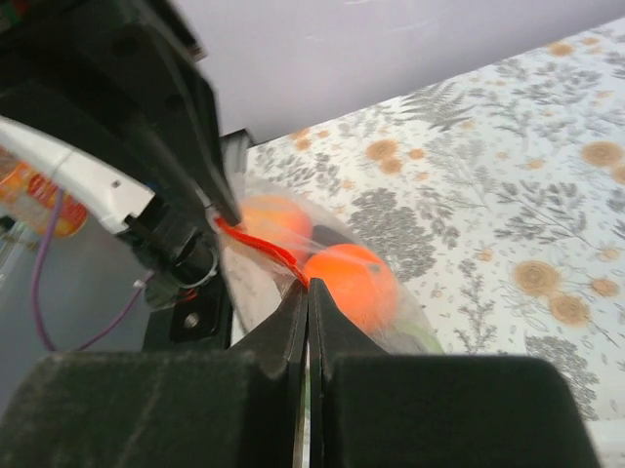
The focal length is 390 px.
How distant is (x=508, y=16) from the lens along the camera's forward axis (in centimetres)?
57.7

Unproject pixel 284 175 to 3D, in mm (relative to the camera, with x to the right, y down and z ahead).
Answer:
(-45, -100, 608)

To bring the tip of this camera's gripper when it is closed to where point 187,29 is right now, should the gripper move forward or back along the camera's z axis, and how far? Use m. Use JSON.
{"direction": "forward", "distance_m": 0.044}

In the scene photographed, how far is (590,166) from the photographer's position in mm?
424

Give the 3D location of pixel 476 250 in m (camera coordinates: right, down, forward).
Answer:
(0.176, 0.013, 0.413)

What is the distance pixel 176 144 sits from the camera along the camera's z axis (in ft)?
0.56

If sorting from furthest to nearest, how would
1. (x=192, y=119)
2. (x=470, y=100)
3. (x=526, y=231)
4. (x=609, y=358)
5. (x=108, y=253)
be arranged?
(x=108, y=253), (x=470, y=100), (x=526, y=231), (x=609, y=358), (x=192, y=119)

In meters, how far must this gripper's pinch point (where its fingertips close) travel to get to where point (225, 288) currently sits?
0.38

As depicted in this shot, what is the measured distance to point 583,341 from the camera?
1.068ft

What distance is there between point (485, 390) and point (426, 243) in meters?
0.42

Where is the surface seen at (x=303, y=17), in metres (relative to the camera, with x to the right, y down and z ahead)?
(-0.014, -0.332, 0.570)

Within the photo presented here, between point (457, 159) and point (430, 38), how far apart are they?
23.3 cm

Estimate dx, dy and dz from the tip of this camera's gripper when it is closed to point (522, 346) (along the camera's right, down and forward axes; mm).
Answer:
(189, 78, 191)

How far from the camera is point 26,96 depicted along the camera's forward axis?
0.13 m

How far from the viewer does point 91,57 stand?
0.12 m

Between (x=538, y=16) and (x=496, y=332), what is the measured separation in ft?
1.68

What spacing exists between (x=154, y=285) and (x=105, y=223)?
17.3cm

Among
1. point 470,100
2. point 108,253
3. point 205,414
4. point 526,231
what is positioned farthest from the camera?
point 108,253

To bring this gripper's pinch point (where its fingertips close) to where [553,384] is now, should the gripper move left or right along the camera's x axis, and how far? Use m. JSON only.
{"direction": "right", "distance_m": 0.022}

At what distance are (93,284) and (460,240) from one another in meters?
0.56

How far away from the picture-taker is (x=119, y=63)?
5.01 inches

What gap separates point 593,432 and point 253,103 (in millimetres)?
635

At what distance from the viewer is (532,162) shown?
0.46 m

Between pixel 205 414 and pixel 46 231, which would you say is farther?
pixel 46 231

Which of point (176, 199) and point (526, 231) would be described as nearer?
point (176, 199)

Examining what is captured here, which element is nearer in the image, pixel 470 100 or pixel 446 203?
pixel 446 203

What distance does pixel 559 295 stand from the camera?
1.164 feet
